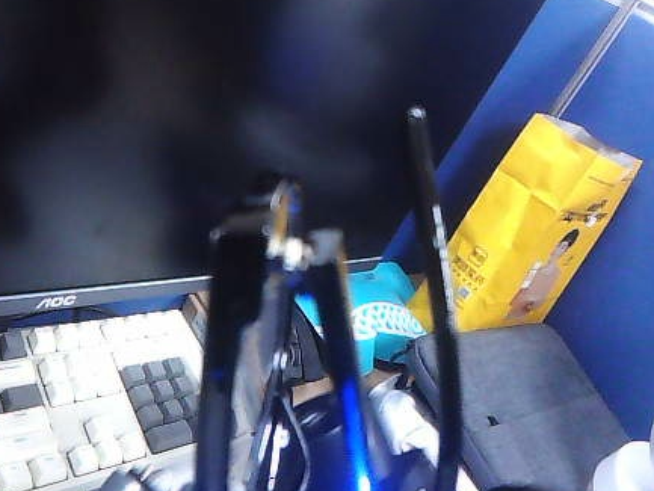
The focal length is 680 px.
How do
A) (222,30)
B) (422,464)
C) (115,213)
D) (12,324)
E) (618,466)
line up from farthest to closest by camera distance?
(618,466)
(12,324)
(115,213)
(222,30)
(422,464)

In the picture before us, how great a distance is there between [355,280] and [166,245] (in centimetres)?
38.5

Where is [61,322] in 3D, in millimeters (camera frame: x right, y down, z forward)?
(-221, 64, 562)

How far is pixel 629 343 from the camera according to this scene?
801mm

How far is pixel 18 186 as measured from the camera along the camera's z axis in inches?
13.20

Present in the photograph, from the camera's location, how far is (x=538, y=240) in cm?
73.7

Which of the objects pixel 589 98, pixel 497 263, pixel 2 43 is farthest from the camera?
pixel 589 98

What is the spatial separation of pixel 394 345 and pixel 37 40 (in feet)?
1.754

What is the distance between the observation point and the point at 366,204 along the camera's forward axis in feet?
1.777

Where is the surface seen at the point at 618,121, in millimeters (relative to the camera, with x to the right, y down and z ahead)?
(338, -145, 821)

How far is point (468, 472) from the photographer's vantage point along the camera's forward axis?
0.631 metres

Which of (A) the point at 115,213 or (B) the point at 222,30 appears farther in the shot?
(A) the point at 115,213

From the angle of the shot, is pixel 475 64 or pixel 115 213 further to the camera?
pixel 475 64

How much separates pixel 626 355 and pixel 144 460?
0.552m

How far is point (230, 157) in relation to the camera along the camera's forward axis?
41.0 centimetres

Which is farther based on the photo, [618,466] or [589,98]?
[589,98]

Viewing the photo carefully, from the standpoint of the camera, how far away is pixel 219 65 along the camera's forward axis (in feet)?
1.163

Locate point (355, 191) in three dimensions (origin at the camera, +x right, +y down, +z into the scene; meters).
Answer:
(0.022, -0.041, 0.518)

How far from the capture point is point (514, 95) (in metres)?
0.803

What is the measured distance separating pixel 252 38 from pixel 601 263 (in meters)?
0.609

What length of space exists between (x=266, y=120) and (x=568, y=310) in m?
0.580

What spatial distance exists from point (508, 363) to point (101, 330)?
422mm

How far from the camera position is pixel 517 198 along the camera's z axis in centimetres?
74.7
